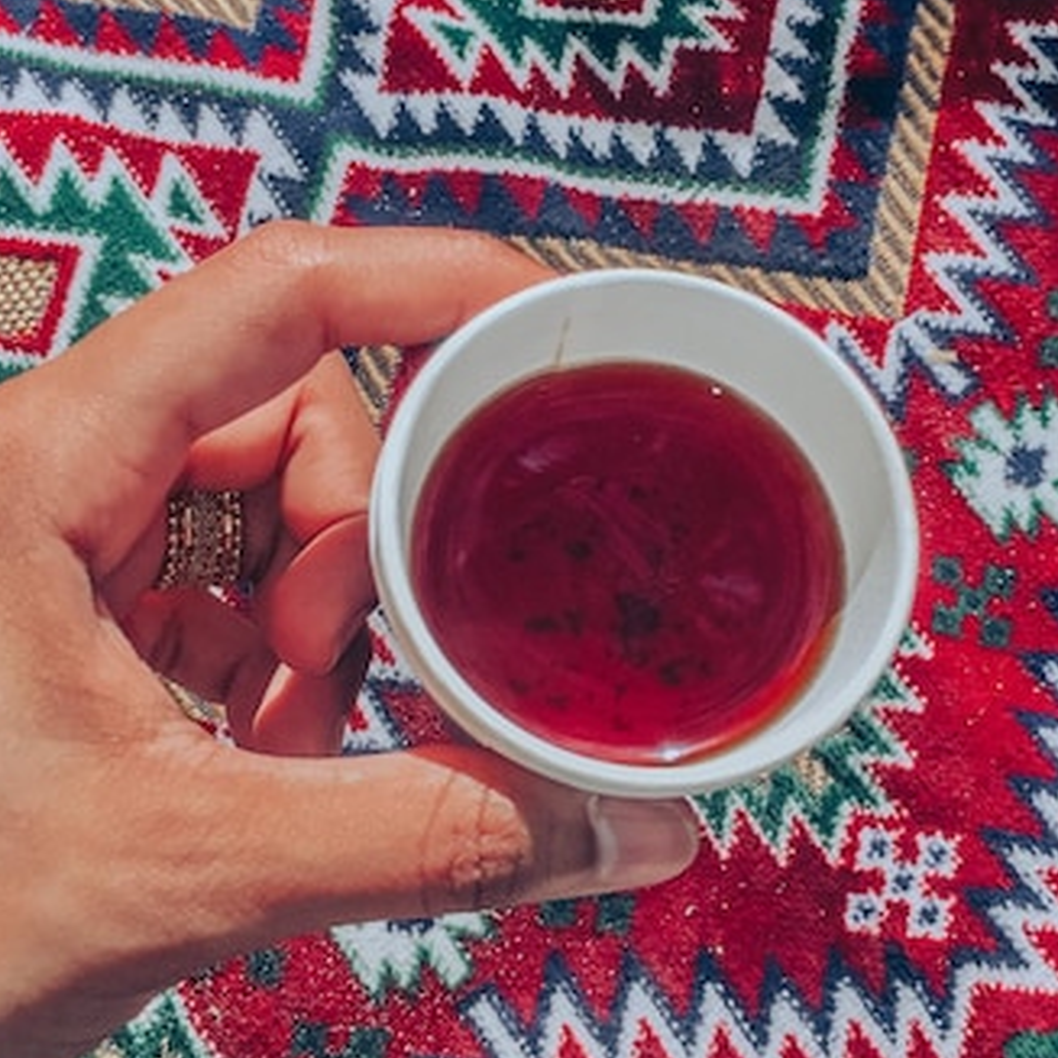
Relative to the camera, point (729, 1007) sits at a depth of five hundred fifty-seven millimetres.
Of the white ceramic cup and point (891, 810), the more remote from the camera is point (891, 810).
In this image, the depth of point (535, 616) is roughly four hundred thirteen millimetres.
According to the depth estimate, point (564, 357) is four hundred seventeen millimetres from the camera.
